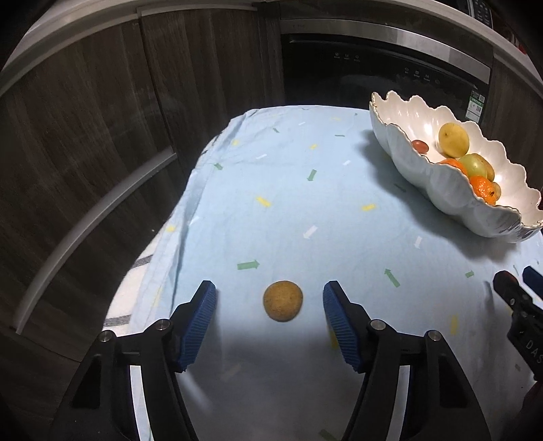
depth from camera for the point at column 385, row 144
0.175 metres.

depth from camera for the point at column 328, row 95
0.491 metres.

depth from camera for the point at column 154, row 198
0.411 metres.

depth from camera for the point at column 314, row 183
0.189 metres.

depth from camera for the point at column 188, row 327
0.074 metres.

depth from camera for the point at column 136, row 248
0.411 metres.

